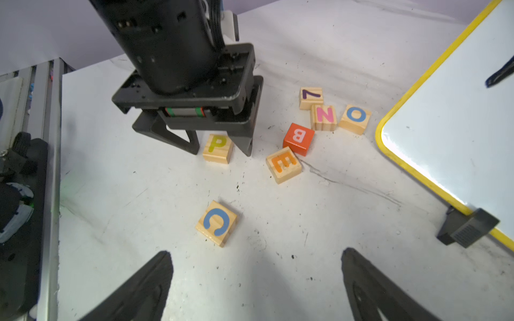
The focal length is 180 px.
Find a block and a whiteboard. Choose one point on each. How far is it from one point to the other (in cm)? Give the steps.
Block: at (218, 221), depth ~ 17.1 cm
Whiteboard: at (448, 132), depth ~ 16.7 cm
Difference across the image ~ 22.8 cm
Depth difference = 17.1 - 16.7 = 0.4 cm
Straight-line distance = sqrt(difference across the image**2 + depth difference**2) = sqrt(22.8**2 + 0.4**2) = 22.8 cm
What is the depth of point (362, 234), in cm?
17.2
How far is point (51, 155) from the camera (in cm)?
23.7
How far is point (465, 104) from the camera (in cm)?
16.2
